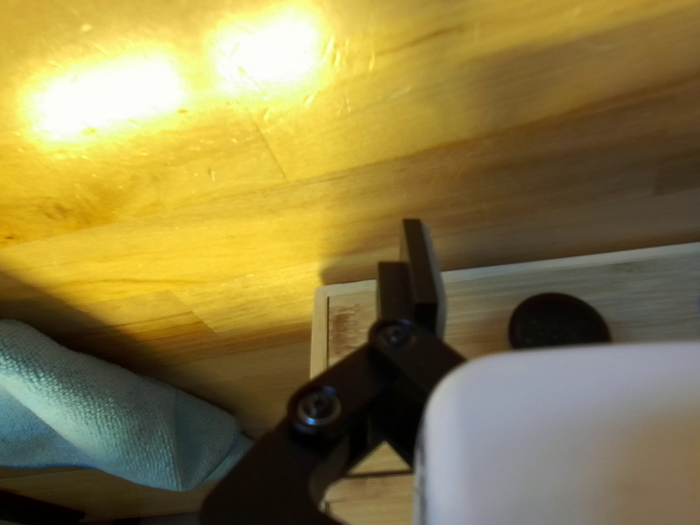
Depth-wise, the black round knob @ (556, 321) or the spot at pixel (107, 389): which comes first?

The black round knob @ (556, 321).

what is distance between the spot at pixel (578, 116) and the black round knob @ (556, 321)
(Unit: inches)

About 2.5 inches.

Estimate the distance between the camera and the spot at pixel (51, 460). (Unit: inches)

About 12.3 inches.

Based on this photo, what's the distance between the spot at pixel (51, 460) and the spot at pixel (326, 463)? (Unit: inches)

About 11.5 inches.

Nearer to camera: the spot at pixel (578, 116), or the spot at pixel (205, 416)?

The spot at pixel (578, 116).

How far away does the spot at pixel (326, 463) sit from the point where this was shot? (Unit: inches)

About 3.6 inches.

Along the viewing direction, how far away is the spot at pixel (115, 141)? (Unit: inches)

About 6.1 inches.

